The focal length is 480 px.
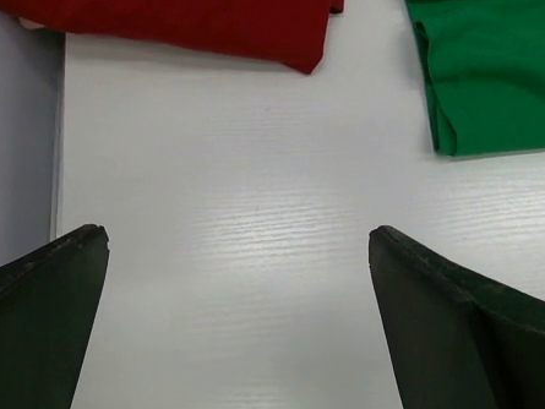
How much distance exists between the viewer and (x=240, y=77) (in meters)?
0.352

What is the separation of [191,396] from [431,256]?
0.827ft

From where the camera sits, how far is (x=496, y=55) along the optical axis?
12.65 inches

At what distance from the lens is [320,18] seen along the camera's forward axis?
32.4 cm

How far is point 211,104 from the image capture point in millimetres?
351

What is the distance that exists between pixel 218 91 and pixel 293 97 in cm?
5.6

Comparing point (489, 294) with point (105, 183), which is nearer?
point (489, 294)

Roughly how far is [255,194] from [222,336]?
99mm

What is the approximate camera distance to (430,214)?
32.9 cm

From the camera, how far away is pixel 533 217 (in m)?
0.325

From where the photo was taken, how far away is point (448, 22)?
329 mm

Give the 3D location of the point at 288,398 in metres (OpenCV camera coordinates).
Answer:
(0.010, 0.125, 0.316)

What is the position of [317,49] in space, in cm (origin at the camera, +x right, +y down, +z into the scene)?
(3.1, -10.8, 33.0)

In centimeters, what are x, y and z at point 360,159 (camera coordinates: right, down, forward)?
(6.1, -3.2, 33.8)

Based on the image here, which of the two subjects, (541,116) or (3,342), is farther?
(541,116)

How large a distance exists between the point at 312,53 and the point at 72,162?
7.59 inches

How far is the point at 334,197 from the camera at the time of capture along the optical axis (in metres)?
0.335

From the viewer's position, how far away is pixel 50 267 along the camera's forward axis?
0.111m

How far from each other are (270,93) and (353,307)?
0.162m

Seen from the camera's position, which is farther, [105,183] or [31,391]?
[105,183]

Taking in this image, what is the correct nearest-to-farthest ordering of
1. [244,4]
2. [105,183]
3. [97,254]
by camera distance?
1. [97,254]
2. [244,4]
3. [105,183]

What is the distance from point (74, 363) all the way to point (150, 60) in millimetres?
282

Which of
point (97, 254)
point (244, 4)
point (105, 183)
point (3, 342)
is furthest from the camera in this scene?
point (105, 183)
